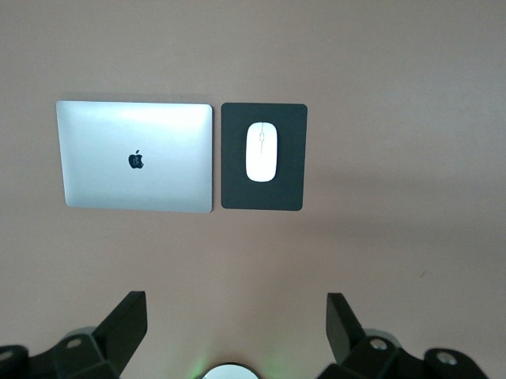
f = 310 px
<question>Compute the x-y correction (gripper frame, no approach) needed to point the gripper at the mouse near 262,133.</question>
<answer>Move the gripper 2.3 centimeters to the right and 13.7 centimeters up.</answer>
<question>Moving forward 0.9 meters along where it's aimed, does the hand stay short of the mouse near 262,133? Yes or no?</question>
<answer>No.</answer>
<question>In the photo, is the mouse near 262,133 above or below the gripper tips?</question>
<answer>The mouse near 262,133 appears above the gripper tips in the photo.</answer>
